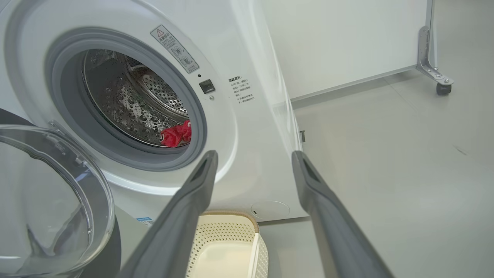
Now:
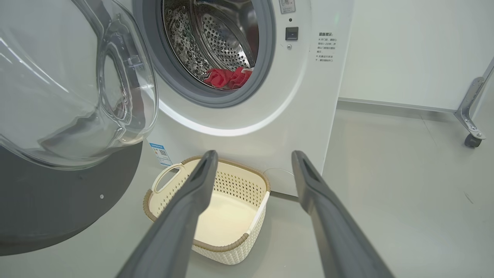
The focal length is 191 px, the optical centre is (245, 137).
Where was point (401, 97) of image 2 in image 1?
[360, 72]
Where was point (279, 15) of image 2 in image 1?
[187, 75]
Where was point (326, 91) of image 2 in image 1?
[264, 123]
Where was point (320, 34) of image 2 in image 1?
[230, 80]
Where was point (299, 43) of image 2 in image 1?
[218, 92]
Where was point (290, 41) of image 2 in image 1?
[209, 93]
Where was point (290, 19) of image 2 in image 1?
[199, 75]
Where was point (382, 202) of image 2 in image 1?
[378, 189]
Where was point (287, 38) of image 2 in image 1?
[205, 92]
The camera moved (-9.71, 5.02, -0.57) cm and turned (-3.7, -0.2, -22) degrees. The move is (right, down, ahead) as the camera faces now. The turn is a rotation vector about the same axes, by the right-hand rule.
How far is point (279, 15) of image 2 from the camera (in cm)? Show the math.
Match in image 1: (187, 75)
Lens distortion: small
With the camera's turn undone = (187, 75) rotated by (3.7, 0.2, 22) degrees = (217, 44)
Disparity in x = 217 - 279 = -62 px
Pixels from centre = 217 - 245 = -28 px
Depth = (focal length * move right - pixels from centre * move ahead) / disparity = (191 * (-9.71) - (-28) * (-0.57)) / (-62) = (-1854.61 - 15.96) / (-62) = -1870.57 / (-62) = 30.2 cm
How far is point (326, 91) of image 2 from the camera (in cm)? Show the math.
Match in image 1: (264, 123)
Lens distortion: small
With the camera's turn undone = (264, 123) rotated by (3.7, 0.2, 22) degrees = (271, 119)
Disparity in x = 271 - 326 = -55 px
Pixels from centre = 271 - 245 = 26 px
Depth = (focal length * move right - pixels from centre * move ahead) / disparity = (191 * (-9.71) - 26 * (-0.57)) / (-55) = (-1854.61 - (-14.82)) / (-55) = -1839.79 / (-55) = 33.5 cm
